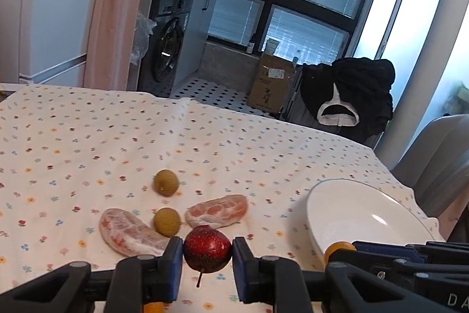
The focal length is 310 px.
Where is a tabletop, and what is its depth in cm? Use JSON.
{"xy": [55, 150], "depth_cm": 33.7}
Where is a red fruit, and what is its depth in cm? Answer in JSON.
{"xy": [207, 249], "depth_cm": 13.5}
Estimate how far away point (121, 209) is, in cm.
29.4
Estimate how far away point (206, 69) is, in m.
2.784
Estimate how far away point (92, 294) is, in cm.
8.8
